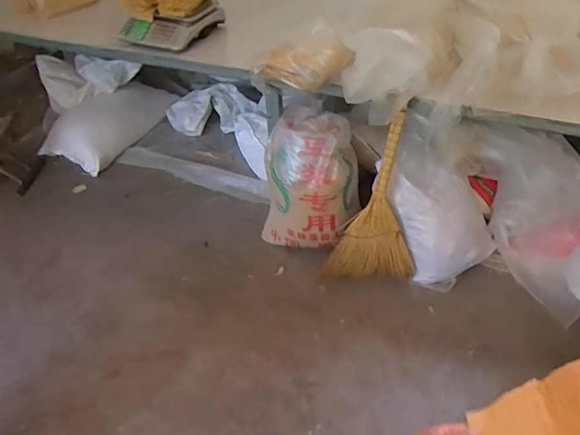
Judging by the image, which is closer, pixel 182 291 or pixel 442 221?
pixel 442 221

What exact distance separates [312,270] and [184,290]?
0.533 meters

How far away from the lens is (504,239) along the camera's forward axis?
1.829 m

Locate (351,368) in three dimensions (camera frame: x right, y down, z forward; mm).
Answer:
(220, 538, 1668)

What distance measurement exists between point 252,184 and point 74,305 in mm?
986

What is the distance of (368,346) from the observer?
169.4cm

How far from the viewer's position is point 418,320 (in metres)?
1.689

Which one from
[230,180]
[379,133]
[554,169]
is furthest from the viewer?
[230,180]

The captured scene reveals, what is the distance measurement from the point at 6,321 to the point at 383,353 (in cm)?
149.6

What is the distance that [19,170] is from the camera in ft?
7.311

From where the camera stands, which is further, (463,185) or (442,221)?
(463,185)

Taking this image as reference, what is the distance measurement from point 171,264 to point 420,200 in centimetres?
107.7

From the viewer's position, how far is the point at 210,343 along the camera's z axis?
1.788 m

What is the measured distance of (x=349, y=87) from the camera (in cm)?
146.5

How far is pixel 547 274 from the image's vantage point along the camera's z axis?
5.911 feet

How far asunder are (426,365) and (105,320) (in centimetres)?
123.2

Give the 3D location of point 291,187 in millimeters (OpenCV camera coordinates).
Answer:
(9, -117, 1803)

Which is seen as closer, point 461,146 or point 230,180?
point 461,146

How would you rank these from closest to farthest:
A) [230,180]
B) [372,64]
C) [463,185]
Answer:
1. [372,64]
2. [463,185]
3. [230,180]

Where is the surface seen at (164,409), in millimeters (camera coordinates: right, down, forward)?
(-399, 611, 1502)

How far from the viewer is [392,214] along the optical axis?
1.696 meters

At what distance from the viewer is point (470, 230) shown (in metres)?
1.778

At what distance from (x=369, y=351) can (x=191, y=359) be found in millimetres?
665
